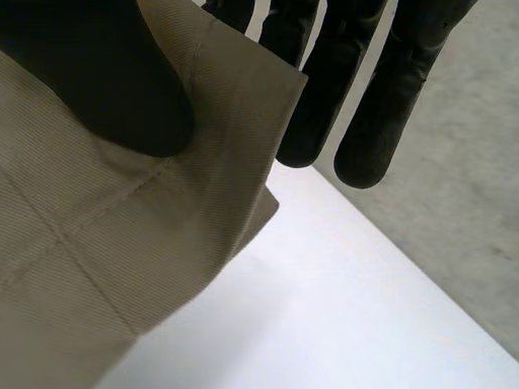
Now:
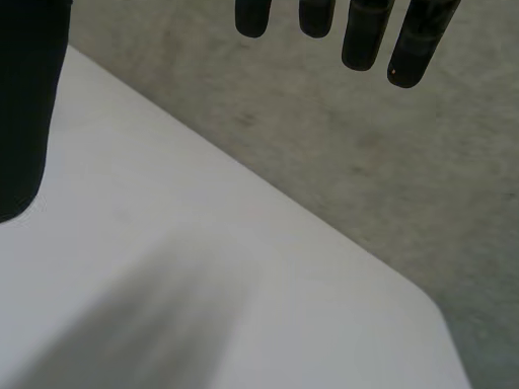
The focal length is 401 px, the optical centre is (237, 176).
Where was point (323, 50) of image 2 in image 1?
[477, 121]
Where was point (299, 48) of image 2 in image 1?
[450, 116]
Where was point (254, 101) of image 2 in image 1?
[392, 161]
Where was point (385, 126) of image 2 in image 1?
out of view
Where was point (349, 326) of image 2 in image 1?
out of view
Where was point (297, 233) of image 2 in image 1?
[417, 304]
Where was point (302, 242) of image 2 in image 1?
[422, 315]
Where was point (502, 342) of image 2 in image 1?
out of view
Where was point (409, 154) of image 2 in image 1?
out of view
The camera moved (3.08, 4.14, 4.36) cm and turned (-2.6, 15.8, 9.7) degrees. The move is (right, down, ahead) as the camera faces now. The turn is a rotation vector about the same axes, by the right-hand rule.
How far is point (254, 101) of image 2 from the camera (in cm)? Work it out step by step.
Same point in image 1: (392, 161)
Lens distortion: small
Corrected for the turn = (392, 161) rotated by (2.6, -15.8, -9.7) degrees = (269, 129)
Parallax in y = 129 - 101 = 28 px
Pixels from centre = 129 - 176 = -47 px
Depth = (focal length * move down - pixels from centre * move ahead) / parallax = (401 * 4.14 - (-47) * 4.36) / 28 = (1660.14 - (-204.92)) / 28 = 1865.06 / 28 = 66.6 cm
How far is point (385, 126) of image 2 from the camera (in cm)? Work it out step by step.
Same point in image 1: out of view, so can't triangulate
Estimated depth ~ 63.2 cm
